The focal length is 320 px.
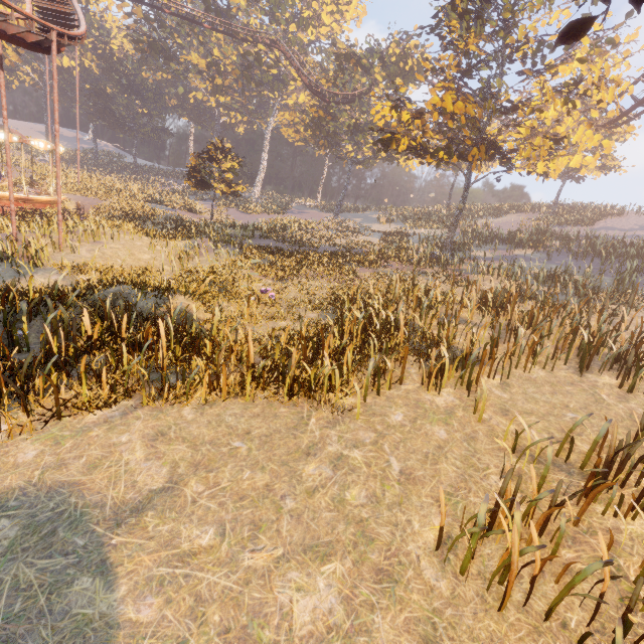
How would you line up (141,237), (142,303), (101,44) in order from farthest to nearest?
(101,44), (141,237), (142,303)

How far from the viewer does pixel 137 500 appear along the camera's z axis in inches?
184

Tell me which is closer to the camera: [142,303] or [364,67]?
[142,303]

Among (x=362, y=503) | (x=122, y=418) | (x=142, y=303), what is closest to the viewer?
(x=362, y=503)

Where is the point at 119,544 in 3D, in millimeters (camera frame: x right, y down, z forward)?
(-2583, 2839, 4102)

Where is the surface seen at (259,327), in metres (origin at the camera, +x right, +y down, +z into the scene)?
(-2.21, 0.19, 11.32)

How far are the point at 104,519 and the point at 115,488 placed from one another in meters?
0.50

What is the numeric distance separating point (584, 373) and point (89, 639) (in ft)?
37.0

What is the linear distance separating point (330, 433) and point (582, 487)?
4.32 m

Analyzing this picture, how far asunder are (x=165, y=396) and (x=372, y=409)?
436 centimetres

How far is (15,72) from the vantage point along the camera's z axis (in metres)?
54.4

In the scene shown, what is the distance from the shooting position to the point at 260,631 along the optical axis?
3.43 meters

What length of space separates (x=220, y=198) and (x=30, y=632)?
54.7 m

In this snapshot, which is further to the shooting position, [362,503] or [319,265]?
[319,265]

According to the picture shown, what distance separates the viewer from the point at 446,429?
6.57m

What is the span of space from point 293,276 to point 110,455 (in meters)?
12.7

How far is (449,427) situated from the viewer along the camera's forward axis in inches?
261

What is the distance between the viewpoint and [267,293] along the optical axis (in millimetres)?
14539

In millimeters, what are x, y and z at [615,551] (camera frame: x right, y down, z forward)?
(4014, 3146, 4406)

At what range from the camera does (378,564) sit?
13.5 ft

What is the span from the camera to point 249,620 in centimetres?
351

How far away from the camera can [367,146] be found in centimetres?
3825

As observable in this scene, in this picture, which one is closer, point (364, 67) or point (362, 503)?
point (362, 503)
